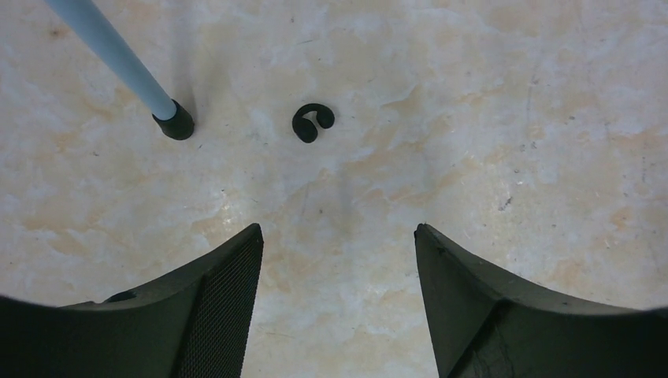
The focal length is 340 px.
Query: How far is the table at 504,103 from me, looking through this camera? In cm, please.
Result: Maybe 21.4 cm.
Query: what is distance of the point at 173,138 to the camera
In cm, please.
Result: I'd estimate 21.8 cm.
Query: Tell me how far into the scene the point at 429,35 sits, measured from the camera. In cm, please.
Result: Roughly 21.2 cm from the viewpoint.
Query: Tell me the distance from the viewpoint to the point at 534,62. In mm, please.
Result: It's 210 mm away.
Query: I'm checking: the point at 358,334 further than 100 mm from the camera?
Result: Yep
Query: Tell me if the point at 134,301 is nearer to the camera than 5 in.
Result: Yep
